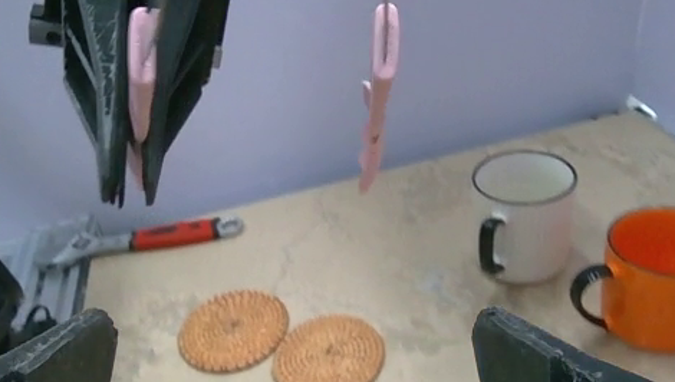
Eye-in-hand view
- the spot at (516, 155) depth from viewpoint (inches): 23.8
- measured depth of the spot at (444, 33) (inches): 30.7
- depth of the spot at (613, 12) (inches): 32.1
